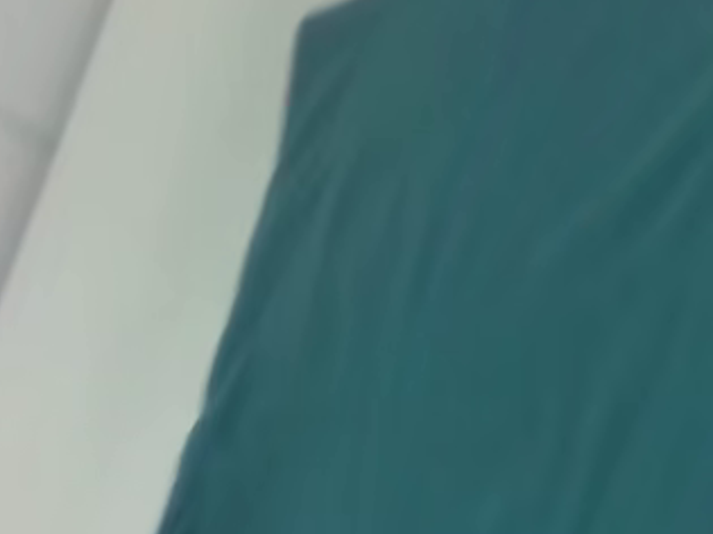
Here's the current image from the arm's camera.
Input: Which of the spot at x=557, y=286 and the spot at x=236, y=308 is at the front, depth-wise?
Output: the spot at x=557, y=286
Input: The spot at x=71, y=23 and the spot at x=213, y=478: which one is nearer to the camera?
Output: the spot at x=213, y=478
Input: Could you estimate how far the spot at x=304, y=397 is from the camera, in meters? Round it.
Output: 0.59 meters
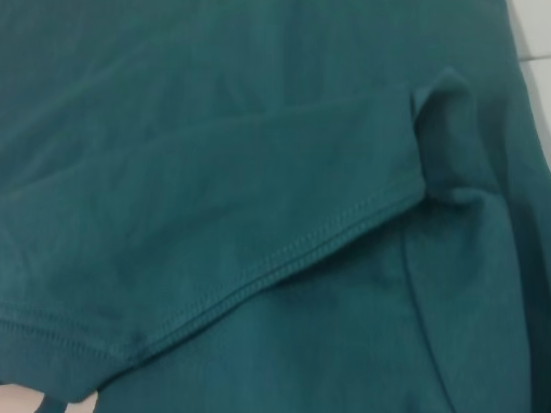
Input: Which of the spot at x=398, y=114 and the spot at x=204, y=112 is at the front, depth-wise?
Output: the spot at x=398, y=114
Input: The spot at x=321, y=10 and the spot at x=156, y=288: which one is nearer to the camera?
Output: the spot at x=156, y=288
Input: Could you estimate how far the spot at x=498, y=186 is from the camera, in meters? Round it.
Output: 0.25 meters
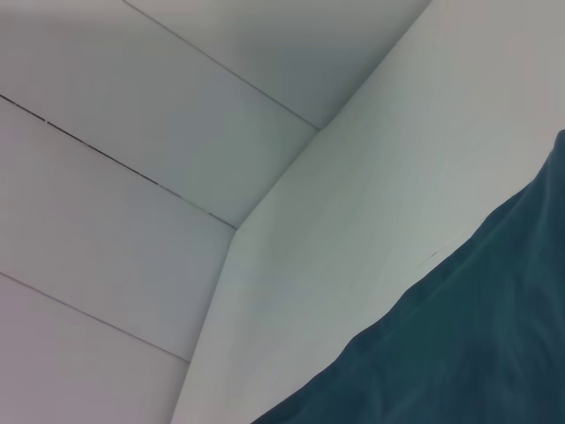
Input: Which of the spot at x=222, y=43 and the spot at x=139, y=221 is at the front, depth-wise?
Output: the spot at x=222, y=43
Input: The spot at x=243, y=274 and the spot at x=498, y=399: which one is nearer to the camera?
Output: the spot at x=498, y=399
Input: Could you estimate how far the spot at x=97, y=286 is from the camera, in meters? Round it.
Output: 1.09 meters
